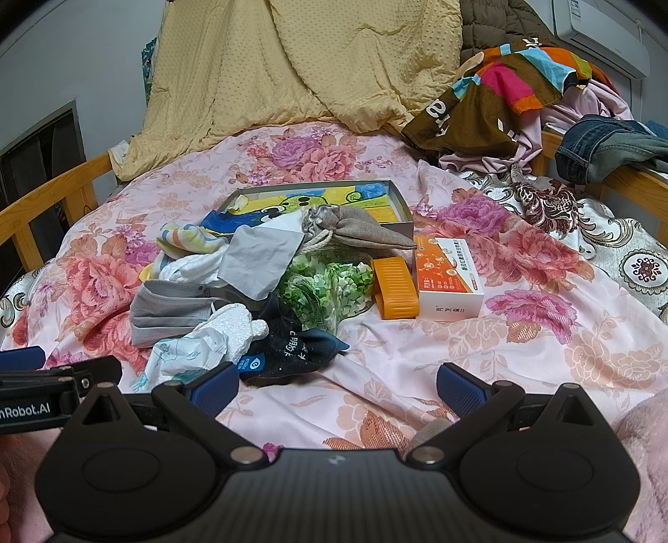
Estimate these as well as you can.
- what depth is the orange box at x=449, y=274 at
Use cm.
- around 35.2 cm
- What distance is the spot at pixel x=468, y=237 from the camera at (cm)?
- around 45.5 cm
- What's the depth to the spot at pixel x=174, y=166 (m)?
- around 0.686 m
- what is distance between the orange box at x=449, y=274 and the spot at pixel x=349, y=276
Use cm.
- around 11.9 cm
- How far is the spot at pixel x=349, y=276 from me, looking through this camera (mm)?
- around 357 mm
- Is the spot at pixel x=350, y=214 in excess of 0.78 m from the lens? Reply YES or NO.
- NO
